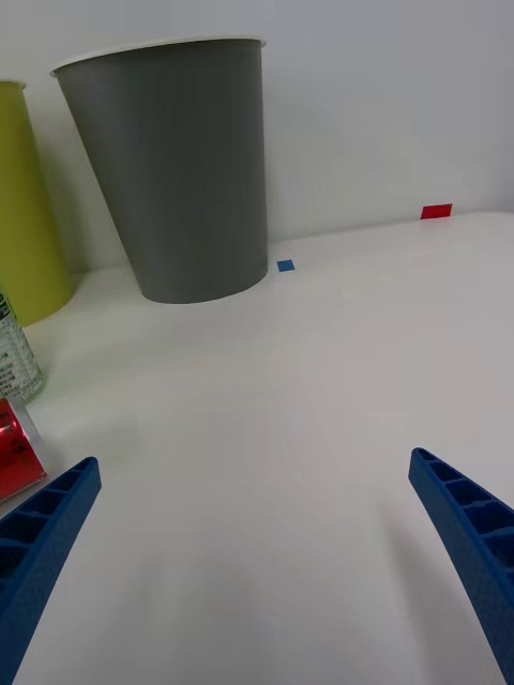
<question>What is the distance between the camera and the spot at pixel (140, 86) (mm)? A rough figure will do.</question>
<answer>Close to 337 millimeters.</answer>
<question>What is the distance between the camera and the spot at pixel (100, 130) (mm)? A rough figure will do.</question>
<answer>Close to 368 millimeters.</answer>
<question>What is the distance between the camera and the spot at pixel (26, 241) (mm)? A rough figure will do.</question>
<answer>Close to 431 millimeters.</answer>
<question>What is the distance between the camera and the spot at pixel (206, 234) (mm)? A rough figure will do.</question>
<answer>Close to 417 millimeters.</answer>
